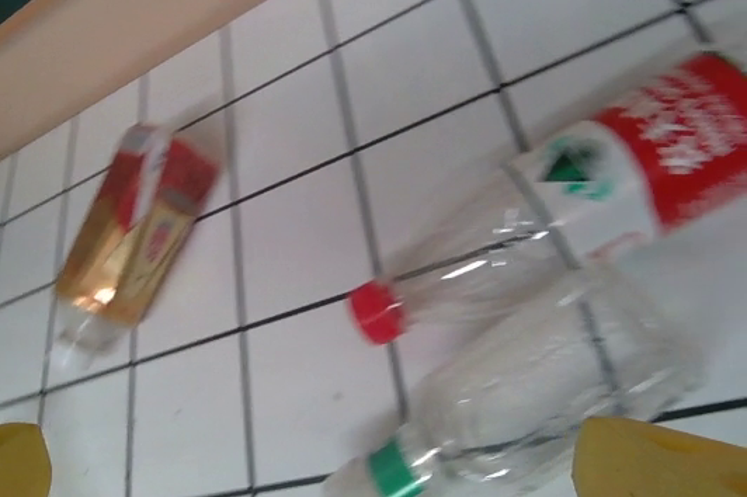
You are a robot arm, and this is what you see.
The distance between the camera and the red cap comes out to 27cm.
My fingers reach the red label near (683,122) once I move 15cm to the right, 2cm up and 15cm forward.
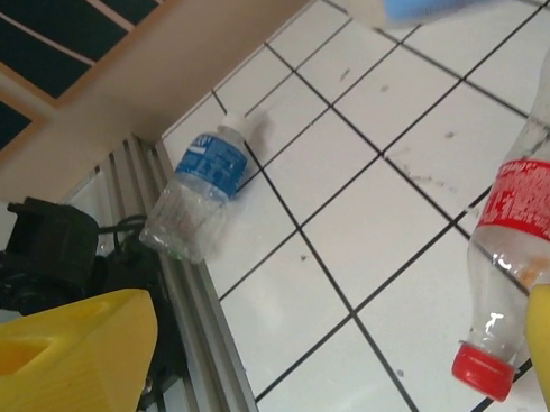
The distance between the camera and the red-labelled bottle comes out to 23cm.
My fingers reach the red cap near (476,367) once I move 7cm to the right, 13cm down and 8cm forward.
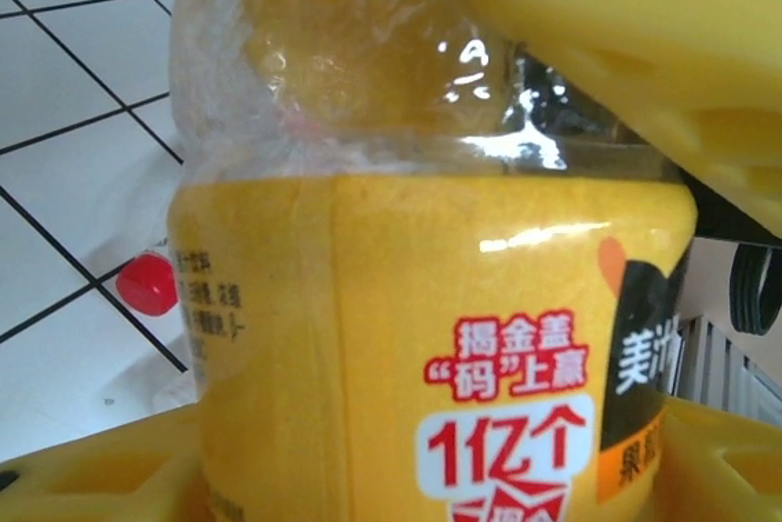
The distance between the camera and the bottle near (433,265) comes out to 5cm.
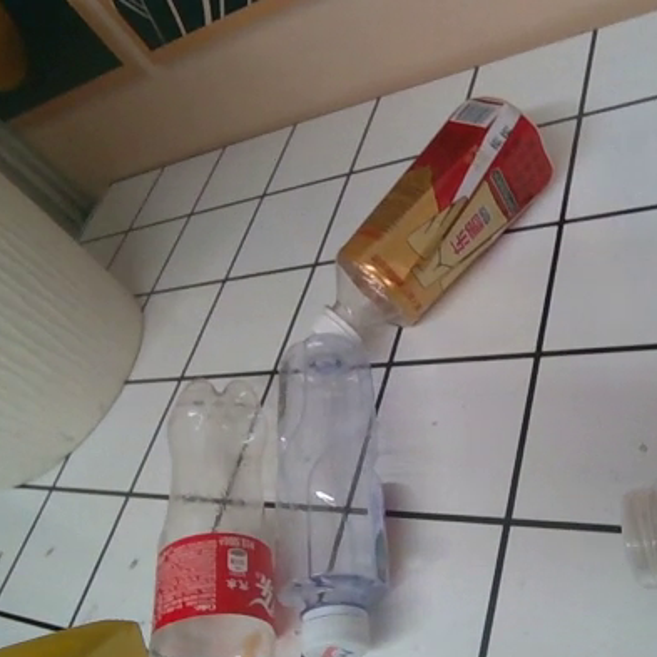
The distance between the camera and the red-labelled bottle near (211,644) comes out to 32cm.
